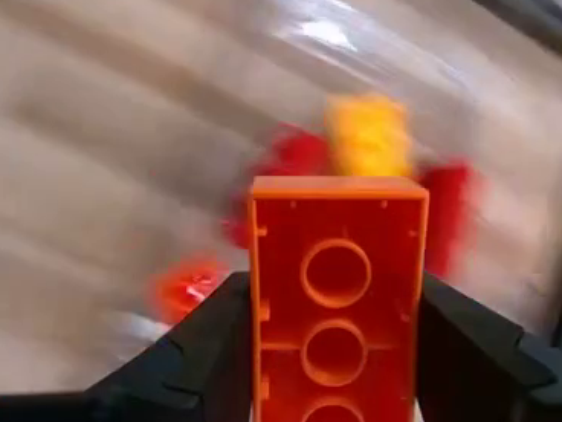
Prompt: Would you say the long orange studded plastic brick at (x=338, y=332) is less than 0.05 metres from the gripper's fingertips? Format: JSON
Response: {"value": true}

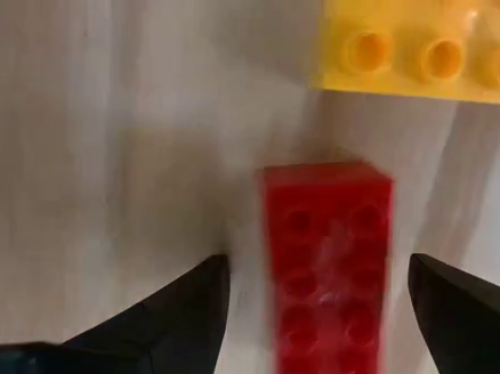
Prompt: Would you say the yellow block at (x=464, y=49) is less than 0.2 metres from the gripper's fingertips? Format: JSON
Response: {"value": true}

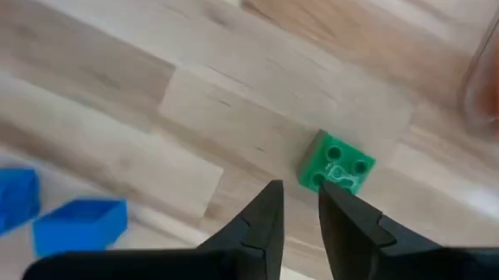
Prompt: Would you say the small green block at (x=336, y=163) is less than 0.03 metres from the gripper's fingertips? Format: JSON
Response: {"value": false}

